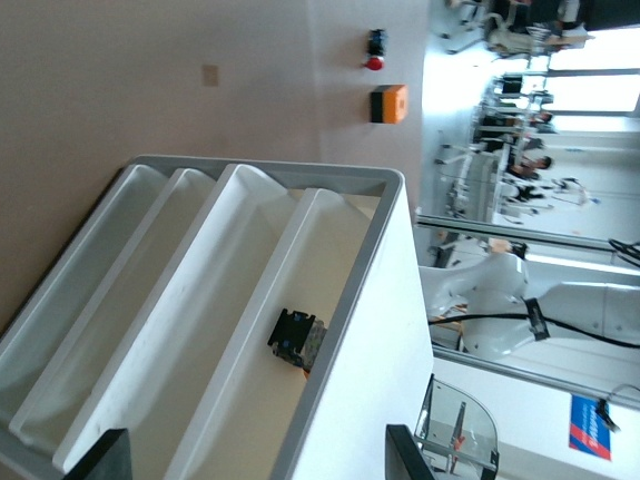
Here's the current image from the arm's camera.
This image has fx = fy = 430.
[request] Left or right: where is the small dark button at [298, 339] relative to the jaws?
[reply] Right.
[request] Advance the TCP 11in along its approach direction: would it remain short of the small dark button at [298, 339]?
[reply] No.
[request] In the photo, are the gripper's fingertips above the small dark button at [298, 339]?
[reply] No.
